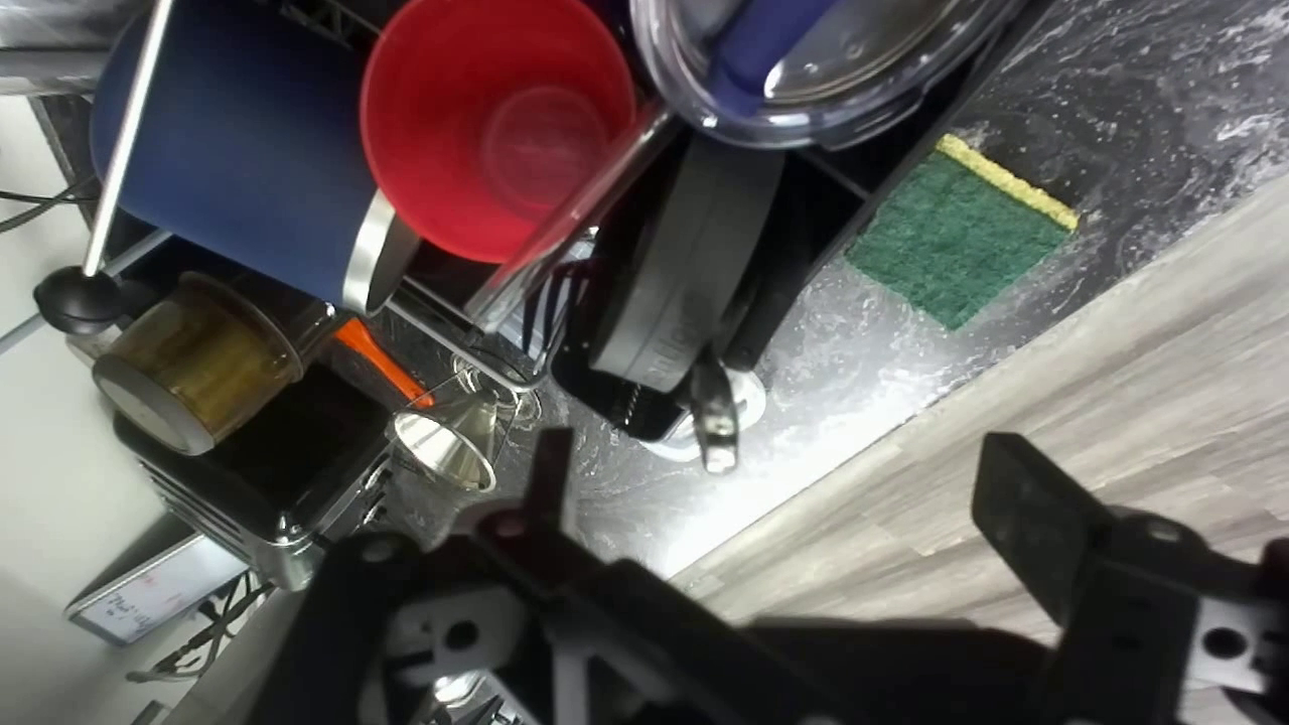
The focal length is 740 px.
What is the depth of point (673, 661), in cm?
8.1
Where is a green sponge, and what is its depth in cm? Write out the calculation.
Location: (964, 228)
Opposite edges: (911, 302), (1010, 174)
Size in pixels = √((1010 - 911)² + (302 - 174)²) = 162 px
Physical size ≈ 7.9 cm
Distance from the camera = focal length · physical size / size in pixels = 740 · 7.9 / 162 = 36.1 cm
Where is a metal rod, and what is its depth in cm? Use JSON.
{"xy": [149, 53], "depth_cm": 22.8}
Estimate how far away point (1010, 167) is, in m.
0.32
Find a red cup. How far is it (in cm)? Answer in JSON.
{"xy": [498, 94], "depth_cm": 27.2}
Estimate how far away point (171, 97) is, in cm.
24.1
